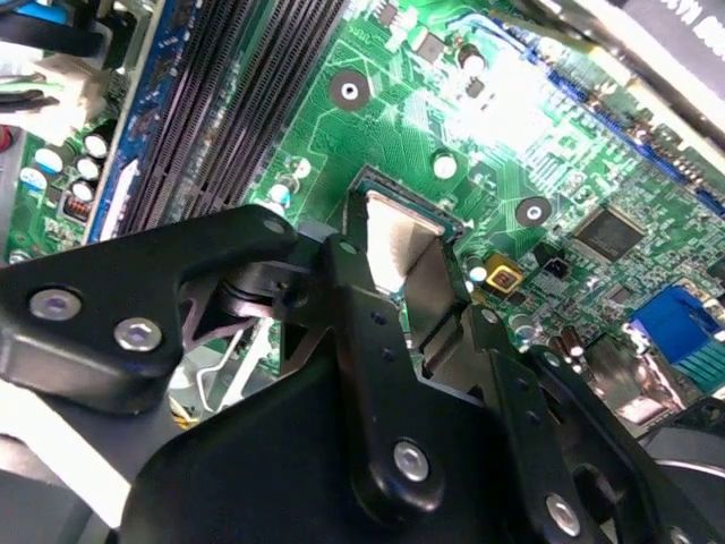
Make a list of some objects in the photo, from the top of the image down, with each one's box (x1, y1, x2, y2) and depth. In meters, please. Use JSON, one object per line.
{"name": "blue RAM module", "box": [86, 0, 203, 243], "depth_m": 0.105}
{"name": "green motherboard", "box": [6, 0, 725, 342], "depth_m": 0.142}

